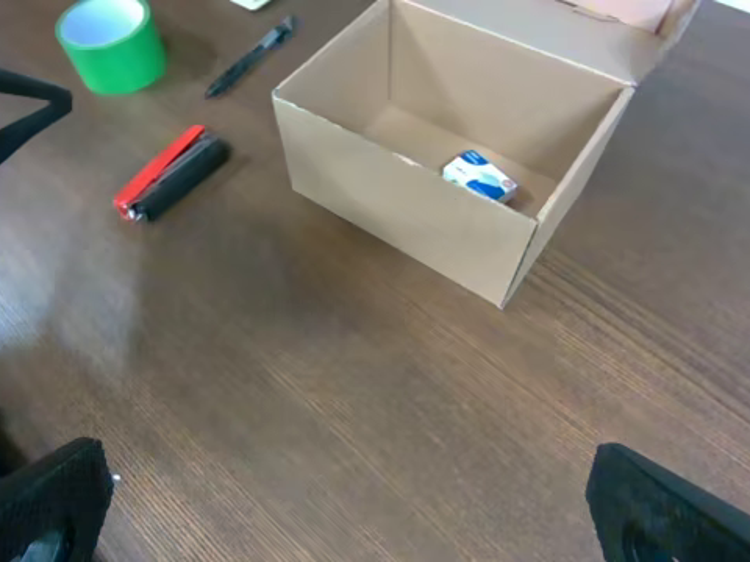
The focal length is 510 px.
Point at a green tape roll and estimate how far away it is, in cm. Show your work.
Location: (89, 28)
Opposite edges: (71, 58), (155, 29)
Apparent size = sqrt((155 - 71)^2 + (58 - 29)^2) = 89 px
Real size: about 8.1 cm
Distance from the camera = focal length * real size / apparent size = 510 * 8.1 / 89 = 46.4 cm
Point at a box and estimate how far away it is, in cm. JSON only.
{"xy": [496, 77], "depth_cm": 37.6}
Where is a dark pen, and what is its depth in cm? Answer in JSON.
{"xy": [277, 38], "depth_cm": 52.3}
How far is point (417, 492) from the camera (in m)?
0.298
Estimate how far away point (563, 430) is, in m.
0.312
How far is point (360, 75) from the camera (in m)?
0.397
